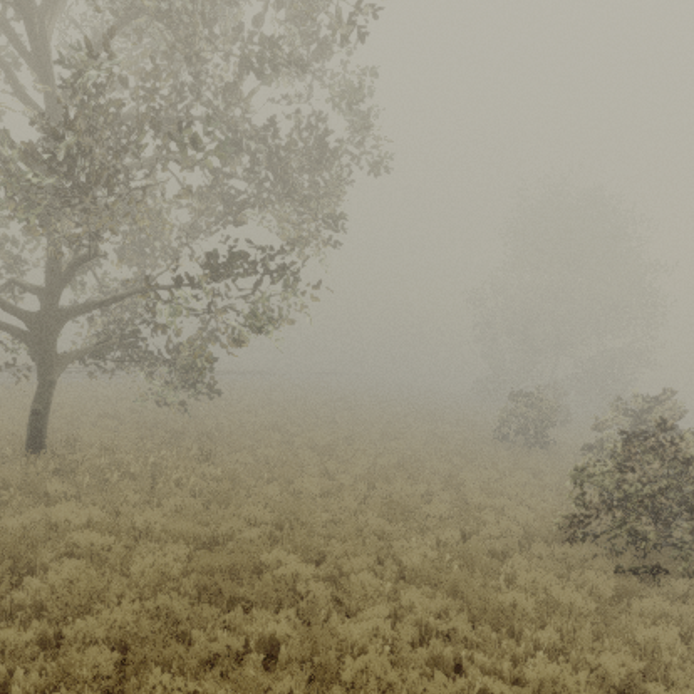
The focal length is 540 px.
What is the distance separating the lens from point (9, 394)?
20.7 meters

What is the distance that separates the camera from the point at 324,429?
21690 millimetres

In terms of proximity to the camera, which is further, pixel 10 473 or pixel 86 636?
pixel 10 473

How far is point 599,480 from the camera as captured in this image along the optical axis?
10.6 metres

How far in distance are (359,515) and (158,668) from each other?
6391mm

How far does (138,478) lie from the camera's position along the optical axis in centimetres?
1182

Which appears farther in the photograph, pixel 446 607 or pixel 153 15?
pixel 153 15

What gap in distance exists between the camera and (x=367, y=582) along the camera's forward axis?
7.25m

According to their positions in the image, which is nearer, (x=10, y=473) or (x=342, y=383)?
(x=10, y=473)

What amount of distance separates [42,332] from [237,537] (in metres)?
7.20

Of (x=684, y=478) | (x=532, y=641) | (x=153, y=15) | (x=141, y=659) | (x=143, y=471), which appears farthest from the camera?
(x=143, y=471)

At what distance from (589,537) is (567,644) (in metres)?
5.58

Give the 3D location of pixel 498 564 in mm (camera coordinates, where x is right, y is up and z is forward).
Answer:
(2725, -3943, 9297)

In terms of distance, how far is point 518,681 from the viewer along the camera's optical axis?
600cm

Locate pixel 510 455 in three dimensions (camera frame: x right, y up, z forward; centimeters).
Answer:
(646, -440, 2109)

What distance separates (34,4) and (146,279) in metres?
6.35

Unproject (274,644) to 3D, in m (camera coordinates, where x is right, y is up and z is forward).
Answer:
(-0.90, -3.69, 6.17)

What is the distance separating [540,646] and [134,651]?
206 inches

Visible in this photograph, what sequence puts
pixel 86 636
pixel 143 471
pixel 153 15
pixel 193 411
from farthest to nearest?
1. pixel 193 411
2. pixel 143 471
3. pixel 153 15
4. pixel 86 636

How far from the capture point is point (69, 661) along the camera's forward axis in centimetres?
479

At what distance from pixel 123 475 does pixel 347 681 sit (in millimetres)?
8481
